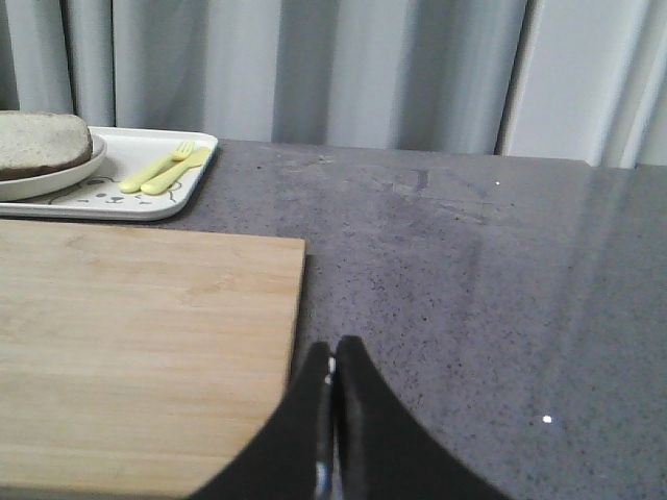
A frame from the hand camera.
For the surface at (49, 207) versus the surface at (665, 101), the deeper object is the surface at (665, 101).
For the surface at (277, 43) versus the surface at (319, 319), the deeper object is the surface at (277, 43).
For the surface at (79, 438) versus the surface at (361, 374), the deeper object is the surface at (79, 438).
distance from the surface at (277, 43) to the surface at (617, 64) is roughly 44.3 cm
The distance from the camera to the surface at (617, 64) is 67.0 cm.
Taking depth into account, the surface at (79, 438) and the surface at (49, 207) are 28.3 cm apart.
